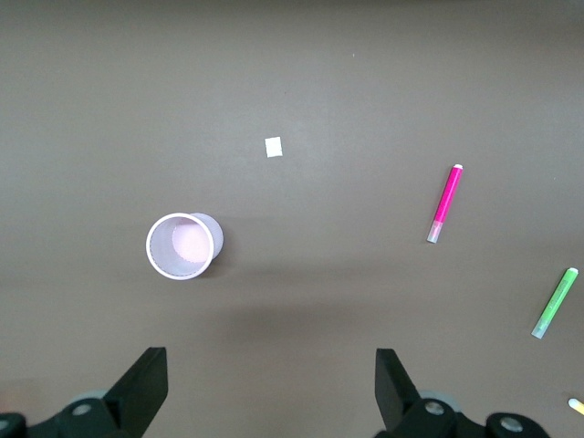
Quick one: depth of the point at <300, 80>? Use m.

0.549 m

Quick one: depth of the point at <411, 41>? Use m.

0.548 m

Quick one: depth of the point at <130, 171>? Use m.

0.553 m

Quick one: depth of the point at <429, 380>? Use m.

0.602 m

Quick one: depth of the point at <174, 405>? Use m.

0.592 m

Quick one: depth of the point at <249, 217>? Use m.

0.566 m

